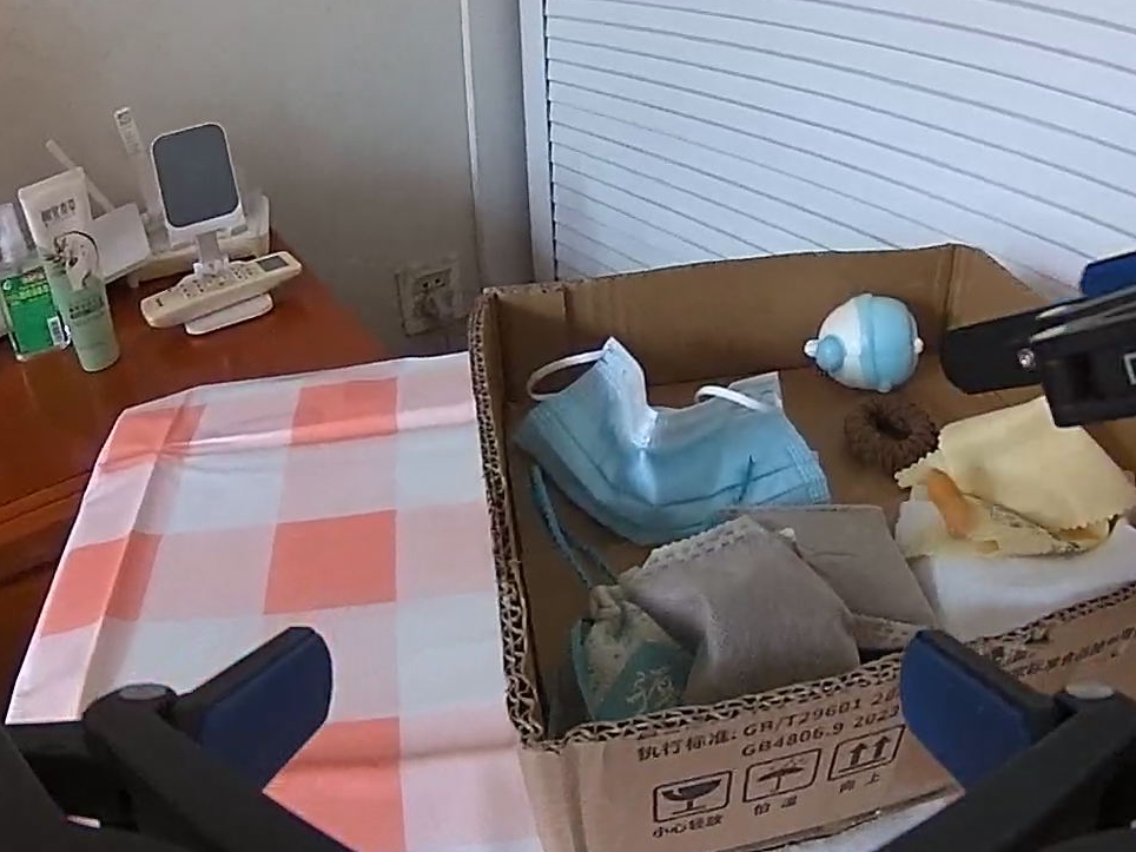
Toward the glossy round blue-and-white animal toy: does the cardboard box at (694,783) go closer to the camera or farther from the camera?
farther
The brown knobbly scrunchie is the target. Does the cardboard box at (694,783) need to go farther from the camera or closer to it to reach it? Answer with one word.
farther
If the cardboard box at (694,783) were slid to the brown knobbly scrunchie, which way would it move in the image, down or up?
up
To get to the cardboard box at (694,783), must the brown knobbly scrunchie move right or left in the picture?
left
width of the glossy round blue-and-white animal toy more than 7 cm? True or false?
false
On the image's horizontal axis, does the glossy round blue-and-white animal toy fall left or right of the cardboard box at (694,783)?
right
